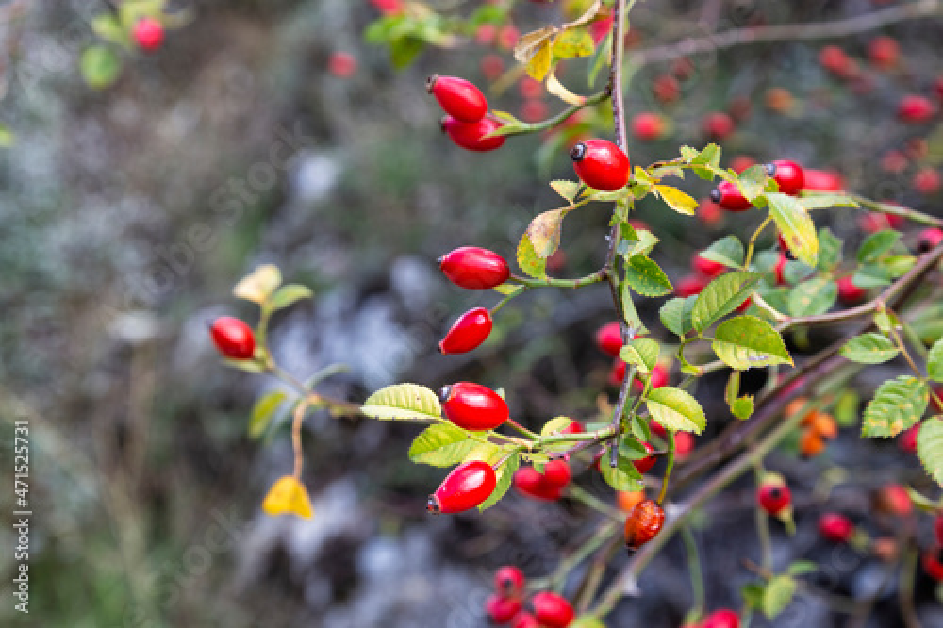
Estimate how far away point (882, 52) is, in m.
0.94
